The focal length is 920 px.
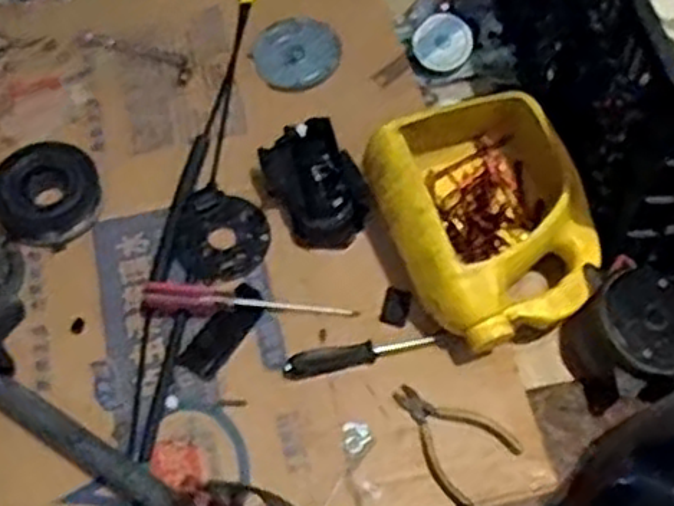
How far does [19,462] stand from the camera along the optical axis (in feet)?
2.707

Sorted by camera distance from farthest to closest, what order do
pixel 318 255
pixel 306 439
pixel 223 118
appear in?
pixel 223 118 > pixel 318 255 > pixel 306 439

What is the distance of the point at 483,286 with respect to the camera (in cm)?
79.3

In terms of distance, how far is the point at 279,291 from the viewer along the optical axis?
2.921 feet

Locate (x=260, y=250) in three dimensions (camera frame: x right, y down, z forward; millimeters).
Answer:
(-75, -2, 912)

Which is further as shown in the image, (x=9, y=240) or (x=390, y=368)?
(x=9, y=240)

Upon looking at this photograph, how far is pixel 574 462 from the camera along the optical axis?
2.684ft

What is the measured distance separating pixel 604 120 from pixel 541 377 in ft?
0.809

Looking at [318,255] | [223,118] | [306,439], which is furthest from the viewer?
[223,118]

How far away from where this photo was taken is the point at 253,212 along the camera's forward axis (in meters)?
0.928

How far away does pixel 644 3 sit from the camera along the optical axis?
2.394 ft

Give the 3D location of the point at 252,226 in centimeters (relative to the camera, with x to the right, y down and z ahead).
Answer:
(-8.5, -2.7, 92.1)

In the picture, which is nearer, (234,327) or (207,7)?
(234,327)

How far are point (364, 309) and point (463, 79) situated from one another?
32.9cm

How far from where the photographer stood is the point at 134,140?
3.306 ft

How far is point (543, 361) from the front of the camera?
2.848ft

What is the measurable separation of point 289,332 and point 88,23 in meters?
0.482

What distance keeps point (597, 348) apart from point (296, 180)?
1.065 feet

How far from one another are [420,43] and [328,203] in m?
0.263

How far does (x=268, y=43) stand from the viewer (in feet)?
3.522

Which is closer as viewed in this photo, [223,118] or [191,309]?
[191,309]

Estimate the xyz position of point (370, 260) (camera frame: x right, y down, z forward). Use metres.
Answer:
(0.033, 0.008, 0.904)

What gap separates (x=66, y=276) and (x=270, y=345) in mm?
223
